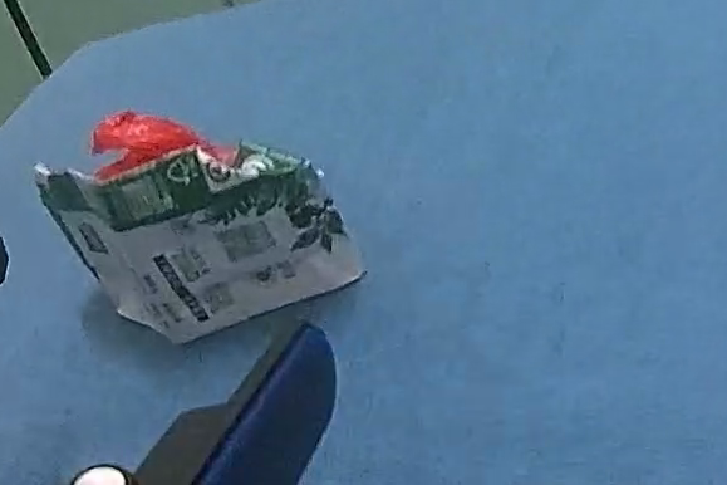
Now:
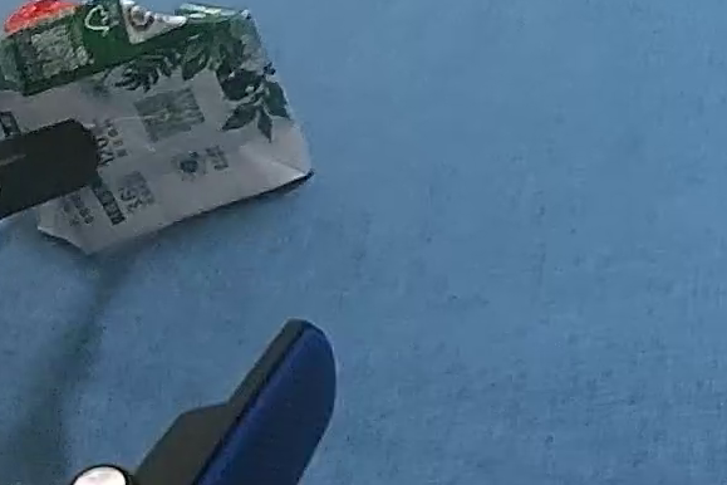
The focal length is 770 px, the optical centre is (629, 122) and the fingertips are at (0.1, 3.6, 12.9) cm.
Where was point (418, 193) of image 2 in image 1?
[457, 288]
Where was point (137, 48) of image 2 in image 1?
[217, 195]
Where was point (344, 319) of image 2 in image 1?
[399, 390]
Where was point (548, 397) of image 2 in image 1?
[566, 443]
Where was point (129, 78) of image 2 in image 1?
[211, 217]
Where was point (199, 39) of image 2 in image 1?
[269, 186]
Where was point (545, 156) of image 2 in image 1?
[561, 256]
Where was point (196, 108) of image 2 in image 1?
[268, 235]
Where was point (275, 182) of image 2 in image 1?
[336, 284]
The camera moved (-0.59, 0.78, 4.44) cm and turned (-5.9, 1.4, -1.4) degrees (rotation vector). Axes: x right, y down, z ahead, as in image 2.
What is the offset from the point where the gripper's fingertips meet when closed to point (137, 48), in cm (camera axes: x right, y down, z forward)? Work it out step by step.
Same point in image 1: (217, 195)
Lens distortion: too large to triangulate
Depth ≈ 16.9 cm
Right of the camera ≈ -12.7 cm
Down from the camera ≈ -1.9 cm
From the fingertips = (right, down, depth) - fingertips = (-12.7, -1.9, 16.9) - (0.1, 3.6, 12.9) = (-12.8, -5.5, 4.0) cm
Between the fingers? no
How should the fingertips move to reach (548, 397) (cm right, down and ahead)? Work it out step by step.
Same point in image 1: (566, 443)
Lens distortion: too large to triangulate
Depth ≈ 14.9 cm
Right of the camera ≈ -1.7 cm
Down from the camera ≈ 5.6 cm
From the fingertips = (right, down, depth) - fingertips = (-1.7, 5.6, 14.9) - (0.1, 3.6, 12.9) = (-1.8, 2.0, 2.0) cm
Between the fingers? no
